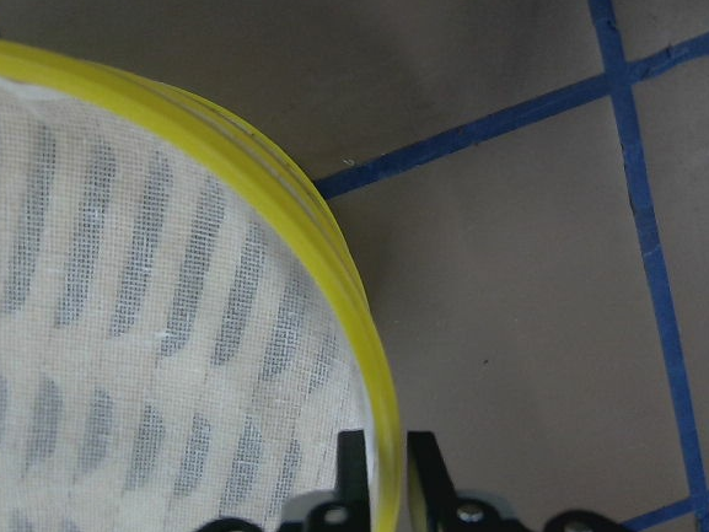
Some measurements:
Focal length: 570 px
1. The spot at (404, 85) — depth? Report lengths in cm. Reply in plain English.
The spot at (404, 85) is at a depth of 24.3cm.
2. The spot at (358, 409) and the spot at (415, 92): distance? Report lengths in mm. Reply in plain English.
From the spot at (358, 409) to the spot at (415, 92) it is 145mm.
